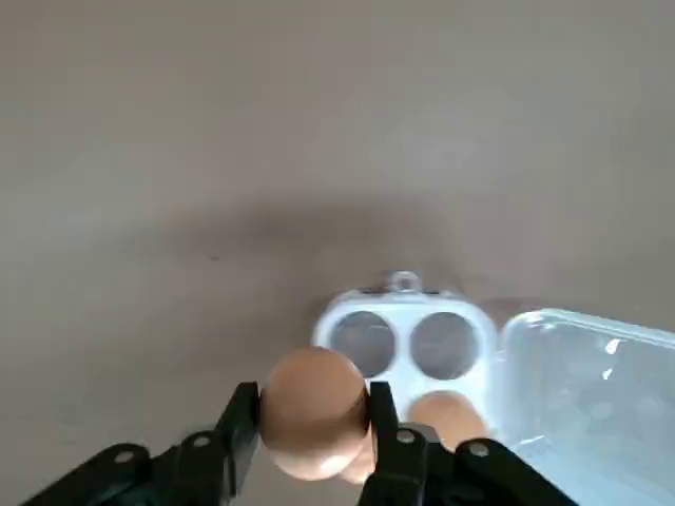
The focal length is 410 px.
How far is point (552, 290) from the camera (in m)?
0.246
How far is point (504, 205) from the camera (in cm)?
24.1
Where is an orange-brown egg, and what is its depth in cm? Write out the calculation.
Position in the image: (313, 405)
Edge pixels: (313, 347), (313, 479)
Apparent span = 479 - 347 = 132 px
True span ≈ 4.4 cm
Depth = focal length * true span / apparent span = 410 * 4.4 / 132 = 13.7 cm
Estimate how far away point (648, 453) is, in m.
0.209
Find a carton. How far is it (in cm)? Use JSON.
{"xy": [422, 342], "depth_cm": 23.5}
